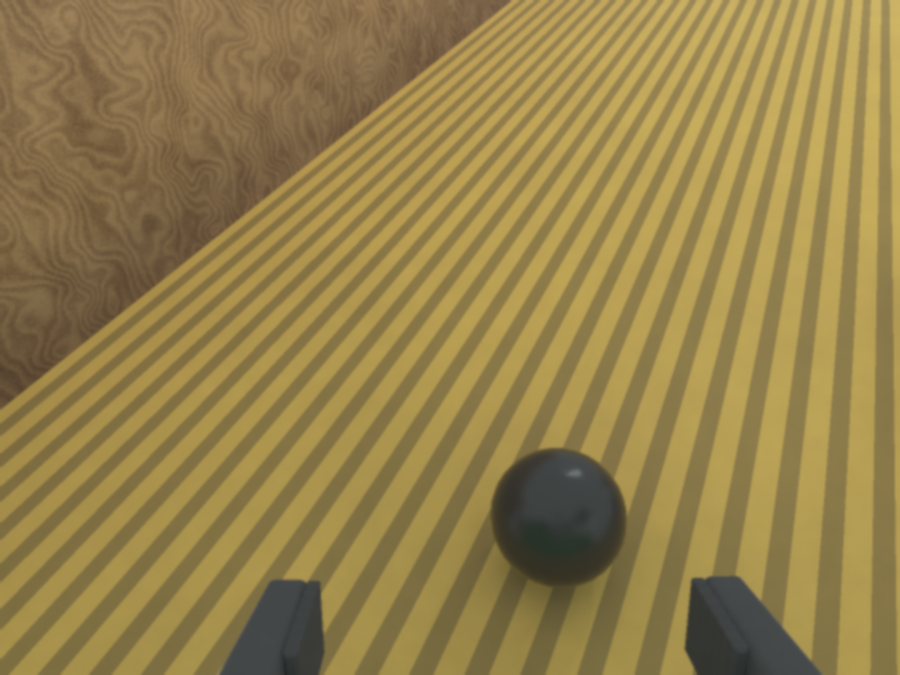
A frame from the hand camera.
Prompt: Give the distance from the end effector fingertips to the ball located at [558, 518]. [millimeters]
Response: ~79 millimeters

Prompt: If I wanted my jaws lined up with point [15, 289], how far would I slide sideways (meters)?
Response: left by 0.240 meters

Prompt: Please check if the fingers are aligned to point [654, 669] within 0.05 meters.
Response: no

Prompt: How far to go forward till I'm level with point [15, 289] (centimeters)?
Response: ~24.1 centimeters

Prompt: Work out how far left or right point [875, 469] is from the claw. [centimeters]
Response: right by 15.1 centimeters

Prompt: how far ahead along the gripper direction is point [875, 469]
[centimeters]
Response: ~12.3 centimeters

